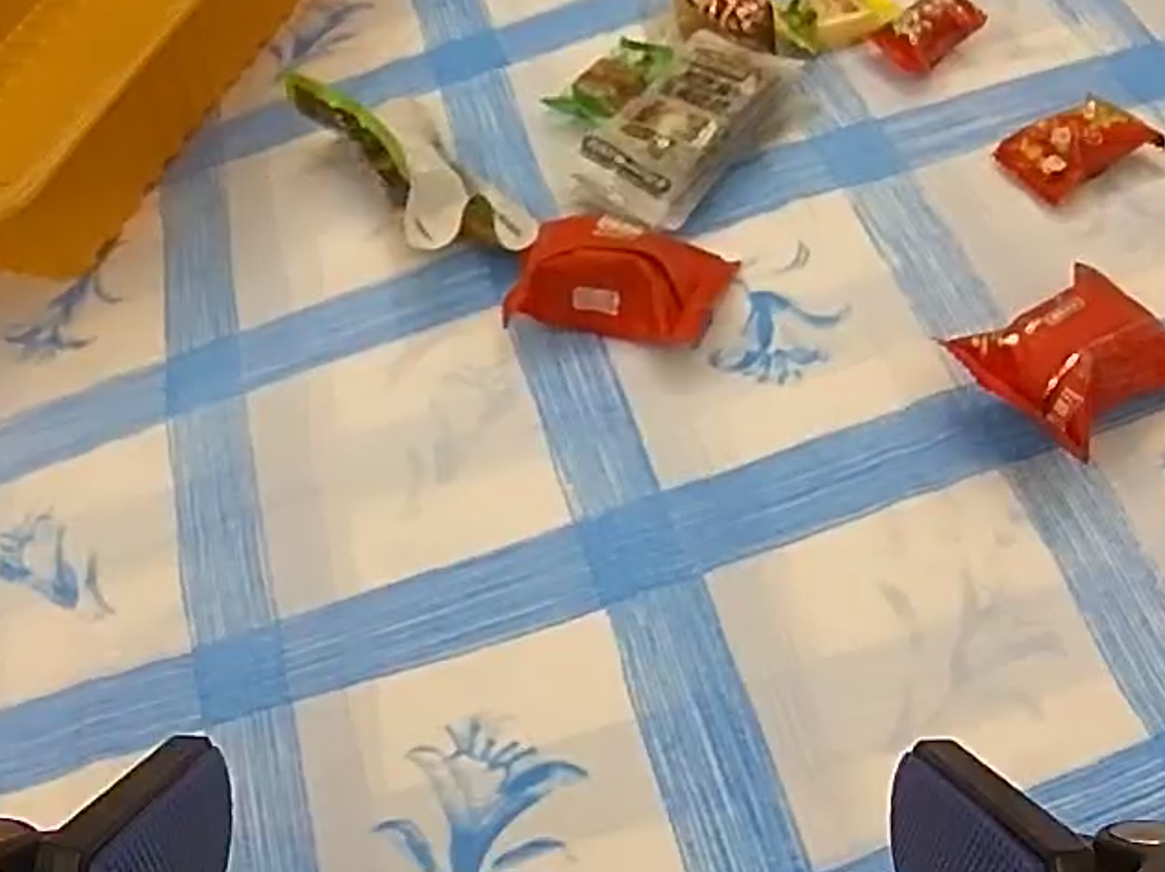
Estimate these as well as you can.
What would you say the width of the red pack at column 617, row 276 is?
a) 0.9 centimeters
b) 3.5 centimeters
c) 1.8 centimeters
b) 3.5 centimeters
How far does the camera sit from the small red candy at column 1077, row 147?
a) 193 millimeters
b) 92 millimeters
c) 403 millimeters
c) 403 millimeters
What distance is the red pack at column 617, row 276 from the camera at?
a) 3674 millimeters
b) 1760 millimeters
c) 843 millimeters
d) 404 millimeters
d) 404 millimeters
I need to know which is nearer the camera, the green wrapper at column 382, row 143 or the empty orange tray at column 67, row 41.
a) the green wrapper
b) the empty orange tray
a) the green wrapper
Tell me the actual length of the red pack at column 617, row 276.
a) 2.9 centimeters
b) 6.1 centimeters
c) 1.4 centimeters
b) 6.1 centimeters
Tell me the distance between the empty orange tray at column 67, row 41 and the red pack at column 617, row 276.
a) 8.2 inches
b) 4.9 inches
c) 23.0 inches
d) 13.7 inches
d) 13.7 inches
